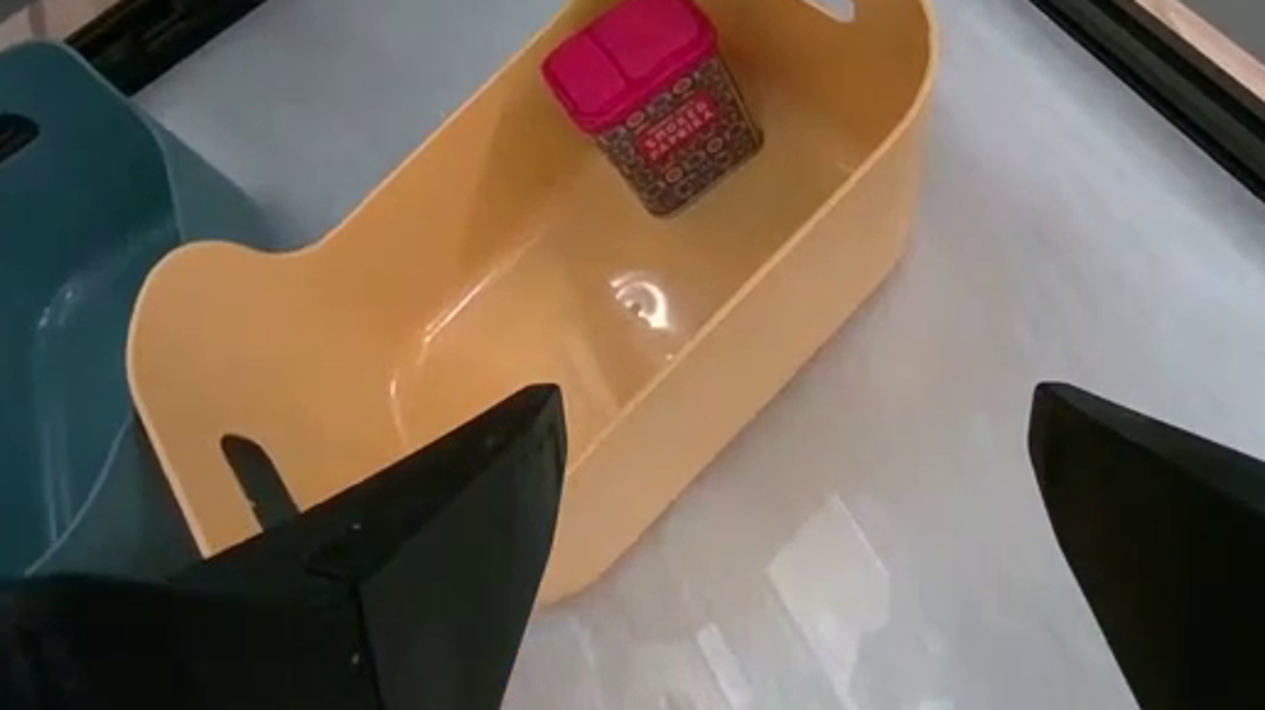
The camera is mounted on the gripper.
length the red boxy tin at column 637, row 77 please
(in centimetres)
=> 8.8 centimetres
teleop here, will the red boxy tin at column 637, row 77 fit between the pads at 10 centimetres open? Reply YES or NO.
=> YES
closer to camera: the red boxy tin at column 637, row 77 or the yellow plastic bin at column 502, row 278?
=> the red boxy tin
